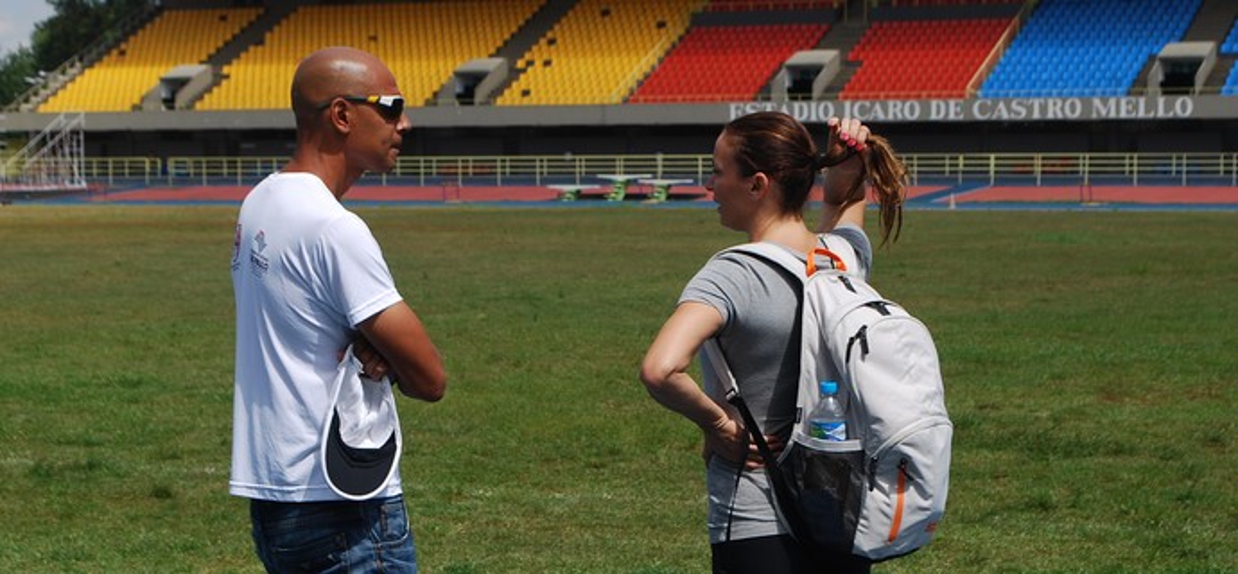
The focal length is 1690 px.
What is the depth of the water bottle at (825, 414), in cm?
394.3
